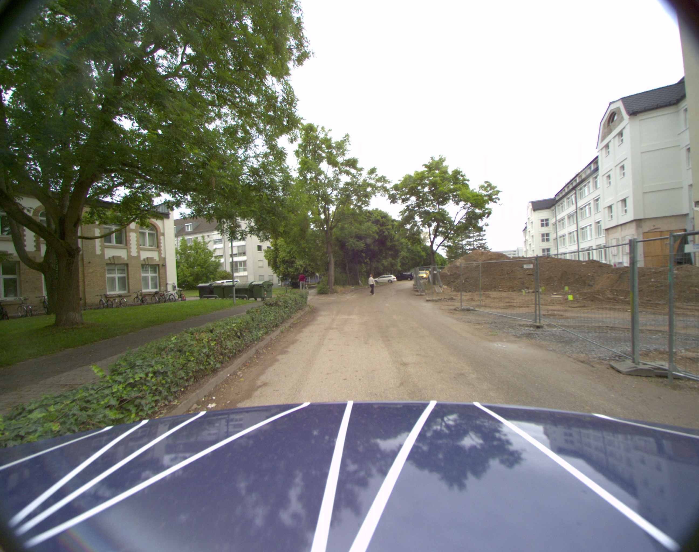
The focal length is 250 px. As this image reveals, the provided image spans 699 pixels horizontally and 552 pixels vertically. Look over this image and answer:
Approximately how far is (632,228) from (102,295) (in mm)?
49837

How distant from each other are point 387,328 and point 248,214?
525 centimetres

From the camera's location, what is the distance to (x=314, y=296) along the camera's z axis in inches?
823

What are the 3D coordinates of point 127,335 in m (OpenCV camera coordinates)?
(-6.48, 1.64, 7.11)

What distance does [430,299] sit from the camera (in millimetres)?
14130

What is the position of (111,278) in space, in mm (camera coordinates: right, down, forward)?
(-17760, -63, 18207)

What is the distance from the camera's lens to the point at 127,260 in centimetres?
1896

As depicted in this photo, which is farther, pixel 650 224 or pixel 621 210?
pixel 621 210

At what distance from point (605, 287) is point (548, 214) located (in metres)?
67.4

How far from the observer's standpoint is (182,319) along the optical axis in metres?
9.83

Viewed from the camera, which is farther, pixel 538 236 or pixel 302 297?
pixel 538 236

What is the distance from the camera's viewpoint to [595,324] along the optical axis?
7556mm

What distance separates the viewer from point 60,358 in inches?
210

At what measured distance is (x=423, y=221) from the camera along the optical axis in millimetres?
20582

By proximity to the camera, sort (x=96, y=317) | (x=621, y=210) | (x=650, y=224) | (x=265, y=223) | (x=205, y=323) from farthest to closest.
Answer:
(x=621, y=210) > (x=650, y=224) > (x=96, y=317) > (x=205, y=323) > (x=265, y=223)

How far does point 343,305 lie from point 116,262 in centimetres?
1765

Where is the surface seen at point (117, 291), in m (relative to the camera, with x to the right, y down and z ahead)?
(-17.58, 0.95, 18.53)

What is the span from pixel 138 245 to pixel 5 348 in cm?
1654

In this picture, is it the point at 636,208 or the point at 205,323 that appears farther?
the point at 636,208

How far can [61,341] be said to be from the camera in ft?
21.4

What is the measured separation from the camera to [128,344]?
634 cm

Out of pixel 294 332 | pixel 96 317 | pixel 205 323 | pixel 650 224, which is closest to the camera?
pixel 294 332

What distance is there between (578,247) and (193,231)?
81.1m
